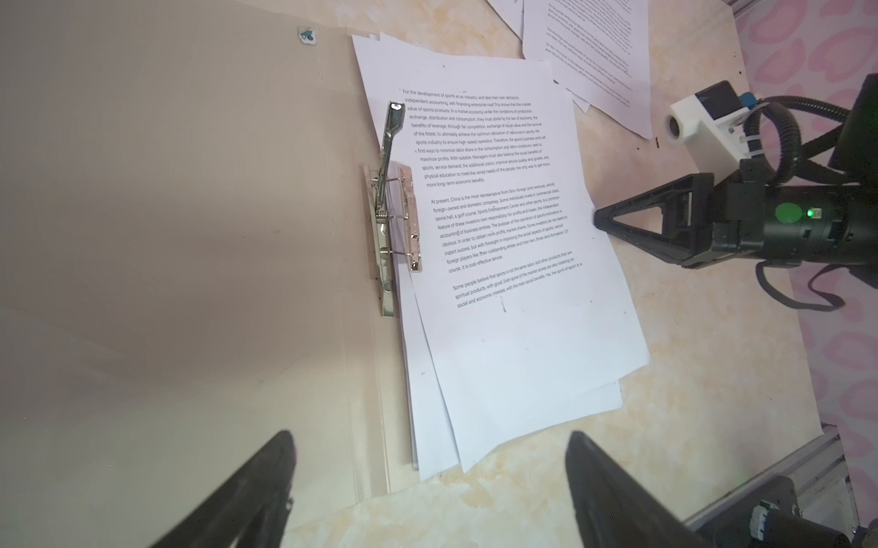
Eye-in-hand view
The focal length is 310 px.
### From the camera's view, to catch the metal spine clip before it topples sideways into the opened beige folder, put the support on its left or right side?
Left

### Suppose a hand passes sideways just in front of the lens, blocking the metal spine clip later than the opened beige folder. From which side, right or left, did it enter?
Left

